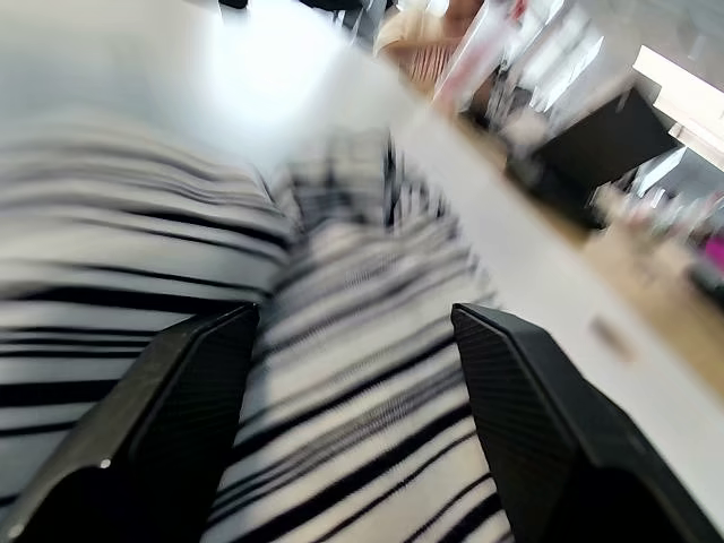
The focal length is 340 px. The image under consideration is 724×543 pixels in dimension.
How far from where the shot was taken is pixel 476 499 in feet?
0.29

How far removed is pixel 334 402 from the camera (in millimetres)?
94

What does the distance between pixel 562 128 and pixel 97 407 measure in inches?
33.87

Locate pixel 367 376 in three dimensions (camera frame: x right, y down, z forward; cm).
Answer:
(0.2, 2.5, 10.3)

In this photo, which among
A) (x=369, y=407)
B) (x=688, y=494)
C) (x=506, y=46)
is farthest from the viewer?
(x=506, y=46)

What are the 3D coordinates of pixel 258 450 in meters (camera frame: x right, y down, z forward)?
(-0.023, 0.037, 0.080)

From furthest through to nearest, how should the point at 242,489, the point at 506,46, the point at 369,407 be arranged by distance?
1. the point at 506,46
2. the point at 369,407
3. the point at 242,489

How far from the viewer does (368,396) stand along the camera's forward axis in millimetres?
99

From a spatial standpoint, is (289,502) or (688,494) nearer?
(688,494)

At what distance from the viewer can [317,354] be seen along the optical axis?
101 millimetres

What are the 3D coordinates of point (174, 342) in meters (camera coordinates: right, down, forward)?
(-0.037, 0.010, 0.069)

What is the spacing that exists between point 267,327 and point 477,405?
0.06 meters

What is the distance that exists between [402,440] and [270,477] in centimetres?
3.5

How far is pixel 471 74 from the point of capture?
2.142ft

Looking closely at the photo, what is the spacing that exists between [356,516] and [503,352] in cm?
4.9

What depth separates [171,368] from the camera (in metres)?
0.06

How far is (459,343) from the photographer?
8.9cm

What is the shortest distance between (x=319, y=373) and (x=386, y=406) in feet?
0.07

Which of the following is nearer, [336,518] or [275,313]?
[336,518]

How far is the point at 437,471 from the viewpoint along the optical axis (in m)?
0.09

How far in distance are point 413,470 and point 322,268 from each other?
69mm

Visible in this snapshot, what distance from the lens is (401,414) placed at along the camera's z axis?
0.10m

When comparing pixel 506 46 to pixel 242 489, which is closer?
pixel 242 489
